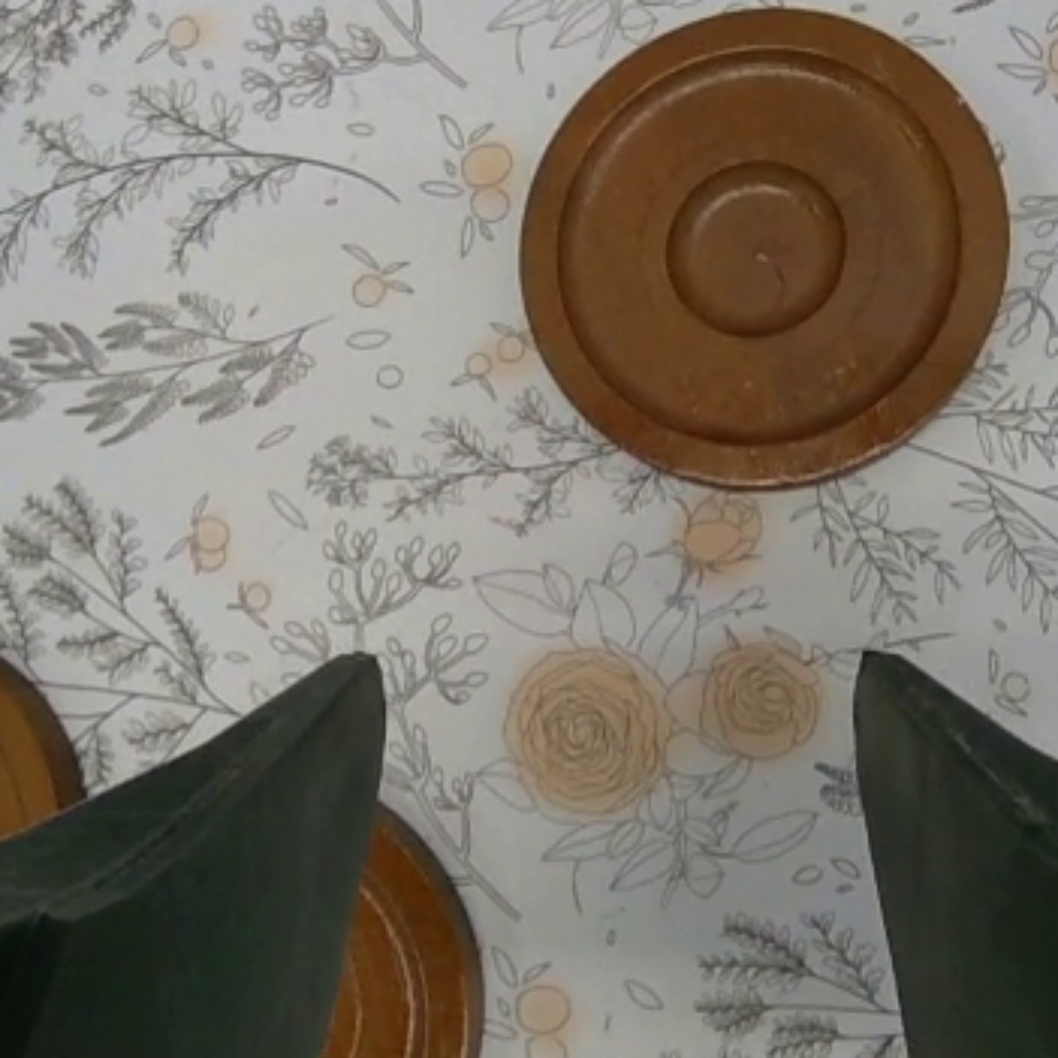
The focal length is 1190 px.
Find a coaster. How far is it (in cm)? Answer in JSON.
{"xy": [764, 245], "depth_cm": 26.9}
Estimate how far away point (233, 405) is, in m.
0.299
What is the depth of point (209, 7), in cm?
30.8
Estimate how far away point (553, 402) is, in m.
0.283
